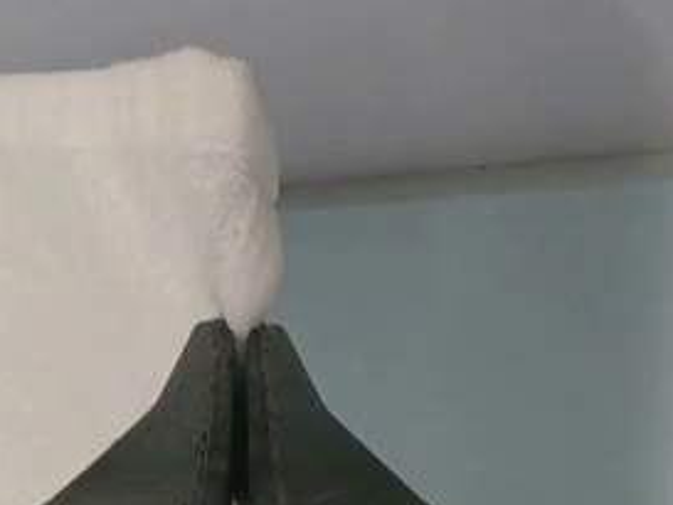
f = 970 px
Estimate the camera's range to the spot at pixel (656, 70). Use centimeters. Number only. 29.6
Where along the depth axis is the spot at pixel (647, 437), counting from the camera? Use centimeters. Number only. 34.6
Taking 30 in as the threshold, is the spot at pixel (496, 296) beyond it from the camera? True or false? false
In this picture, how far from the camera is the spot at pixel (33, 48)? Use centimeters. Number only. 30.4
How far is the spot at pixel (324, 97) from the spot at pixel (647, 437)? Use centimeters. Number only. 16.4
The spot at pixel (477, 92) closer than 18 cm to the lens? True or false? false
